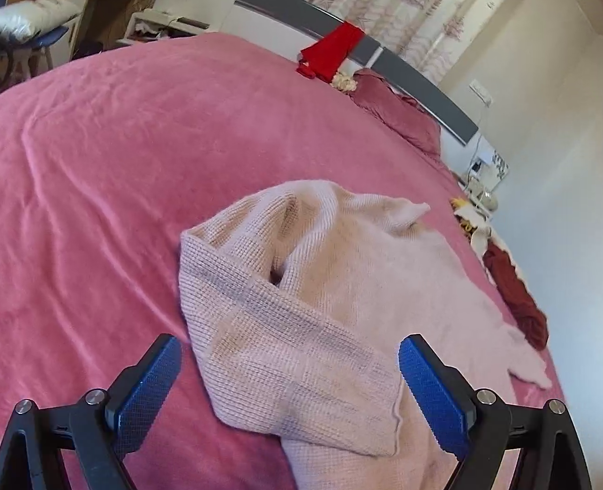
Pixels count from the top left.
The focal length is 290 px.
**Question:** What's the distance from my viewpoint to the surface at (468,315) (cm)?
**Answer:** 45.1 cm

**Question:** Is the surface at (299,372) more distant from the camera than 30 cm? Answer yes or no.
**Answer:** No

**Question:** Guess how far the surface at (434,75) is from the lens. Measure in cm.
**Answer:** 156.6 cm

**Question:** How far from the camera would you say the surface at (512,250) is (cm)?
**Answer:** 178.2 cm

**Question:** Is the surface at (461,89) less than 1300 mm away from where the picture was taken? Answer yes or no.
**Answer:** No

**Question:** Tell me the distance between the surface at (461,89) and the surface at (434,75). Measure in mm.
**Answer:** 301 mm

